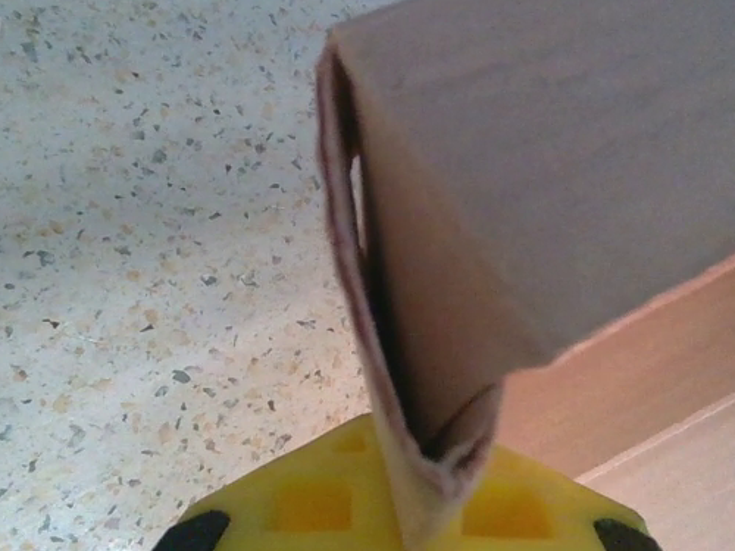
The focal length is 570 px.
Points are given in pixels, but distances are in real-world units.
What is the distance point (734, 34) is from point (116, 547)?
165 mm

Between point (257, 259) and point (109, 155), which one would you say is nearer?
point (109, 155)

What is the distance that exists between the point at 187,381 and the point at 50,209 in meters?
0.055

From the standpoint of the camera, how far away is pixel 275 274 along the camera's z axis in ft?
0.566

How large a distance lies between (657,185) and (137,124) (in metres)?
0.132

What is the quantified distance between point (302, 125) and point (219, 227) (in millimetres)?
41

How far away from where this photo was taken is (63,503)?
5.56 inches

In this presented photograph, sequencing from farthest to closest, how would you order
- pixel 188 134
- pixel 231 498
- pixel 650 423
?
1. pixel 188 134
2. pixel 650 423
3. pixel 231 498

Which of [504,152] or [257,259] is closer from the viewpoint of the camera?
[504,152]

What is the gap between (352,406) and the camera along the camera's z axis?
19.2cm

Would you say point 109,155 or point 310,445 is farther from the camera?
point 109,155

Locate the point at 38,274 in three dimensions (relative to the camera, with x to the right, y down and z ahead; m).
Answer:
(-0.075, 0.000, 0.135)

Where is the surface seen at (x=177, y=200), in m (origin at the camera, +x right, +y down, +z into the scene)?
(-0.050, -0.020, 0.154)

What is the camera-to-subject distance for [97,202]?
0.142 m

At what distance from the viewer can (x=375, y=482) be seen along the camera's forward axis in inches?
2.82

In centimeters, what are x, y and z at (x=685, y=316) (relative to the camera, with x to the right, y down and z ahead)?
(7.7, 1.0, 13.4)

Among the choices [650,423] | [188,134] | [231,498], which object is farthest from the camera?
[188,134]

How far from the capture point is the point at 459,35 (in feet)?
0.189

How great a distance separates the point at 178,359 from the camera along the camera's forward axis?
15.6 centimetres

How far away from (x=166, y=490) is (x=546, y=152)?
0.142 meters

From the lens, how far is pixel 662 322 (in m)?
0.134

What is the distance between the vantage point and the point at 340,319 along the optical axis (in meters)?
0.188

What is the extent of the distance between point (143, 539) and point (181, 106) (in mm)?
113
